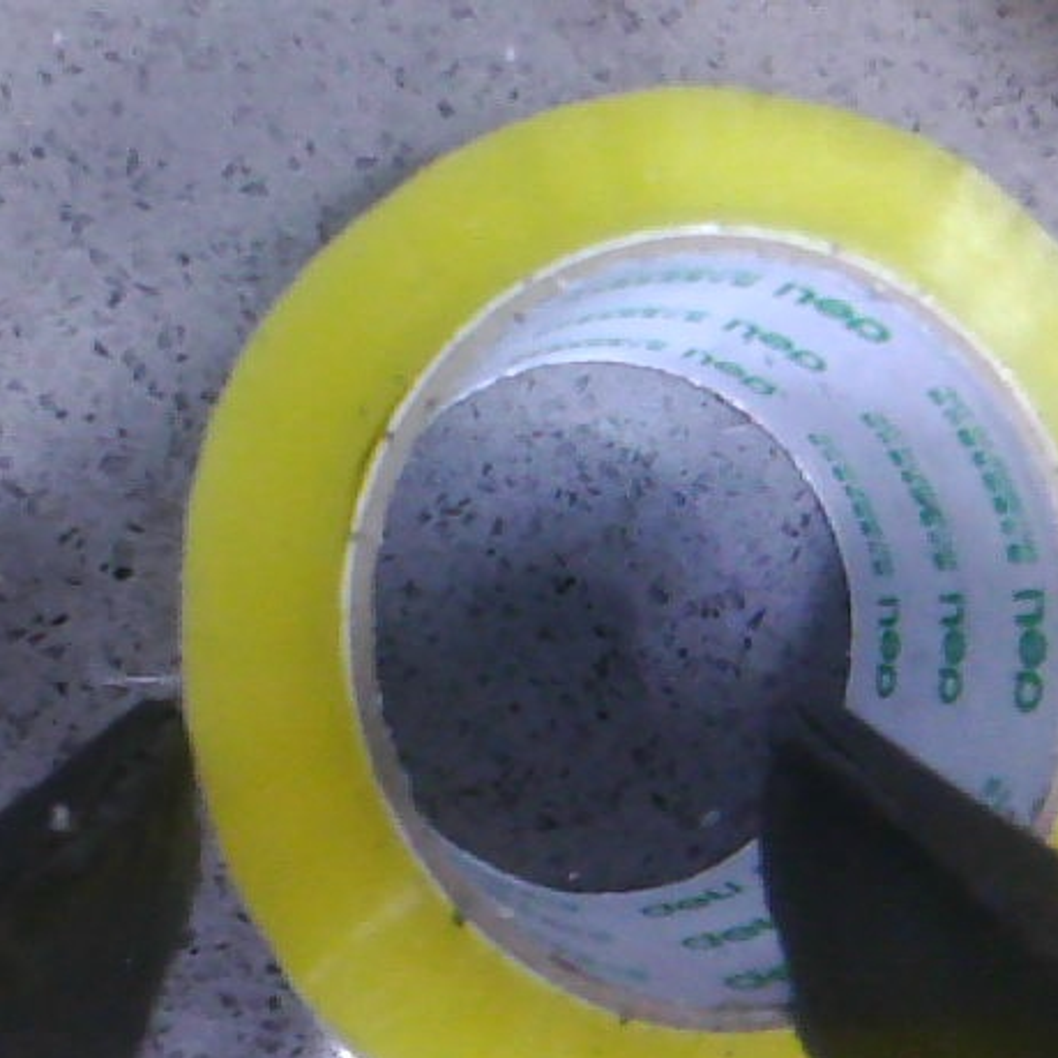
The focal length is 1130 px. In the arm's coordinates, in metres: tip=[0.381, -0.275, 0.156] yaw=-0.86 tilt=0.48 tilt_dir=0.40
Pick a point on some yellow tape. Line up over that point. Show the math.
Yellow tape: pixel (448, 1015)
Going straight down, the gripper lands at: (432, 786)
Gap right in the image ≈ -0.005 m
Gap up in the image ≈ -0.013 m
Image right, in the arm's axes = (cos(yaw), sin(yaw)) = (cos(-0.86), sin(-0.86)) = (0.652, -0.758)
Image up, in the arm's axes = (-sin(yaw), cos(yaw)) = (0.758, 0.652)
Move = gap right * image right + gap up * image up = -0.005 * (0.652, -0.758) + (-0.013) * (0.758, 0.652) = (-0.013, -0.005) m
Goal = tip + move = (0.381, -0.275) + (-0.013, -0.005) = (0.368, -0.280) m
Distance to move = sqrt((-0.013)^2 + (-0.005)^2) = 0.014 m
Lined up before moving (within 0.02 m)? 0.014 < 0.02, so yes
